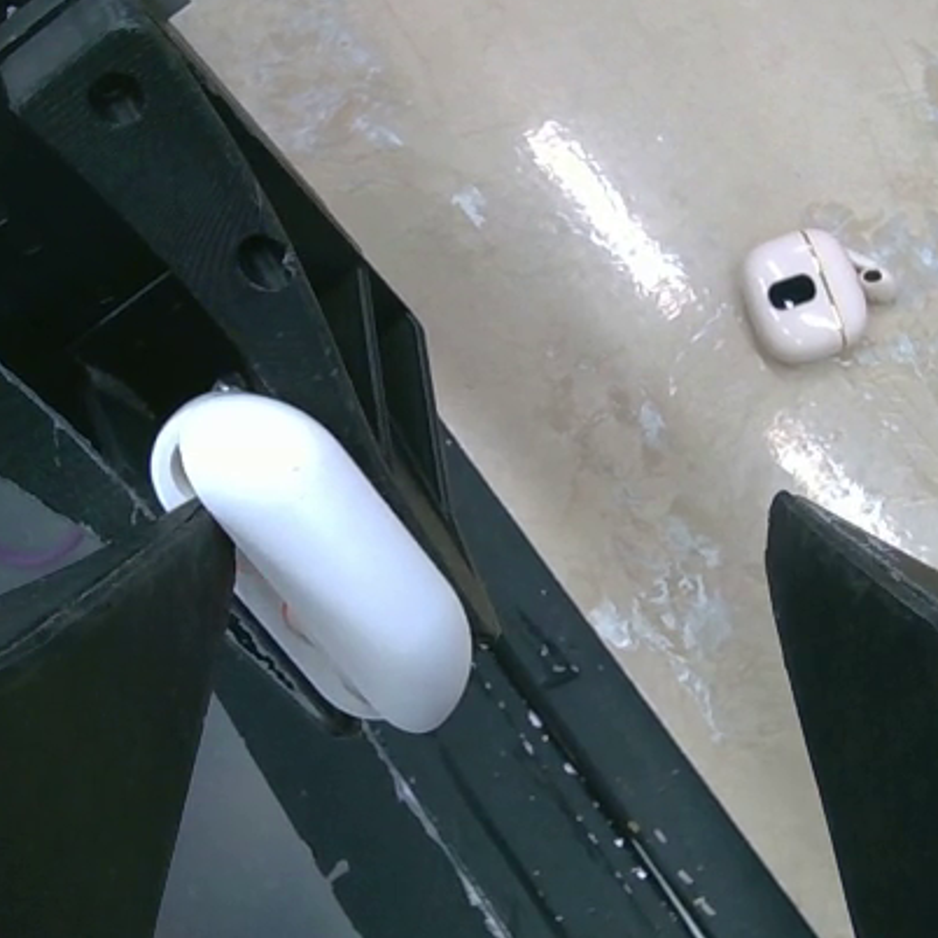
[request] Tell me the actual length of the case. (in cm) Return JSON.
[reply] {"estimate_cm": 6.7}
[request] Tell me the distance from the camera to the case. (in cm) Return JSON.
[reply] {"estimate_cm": 14.1}
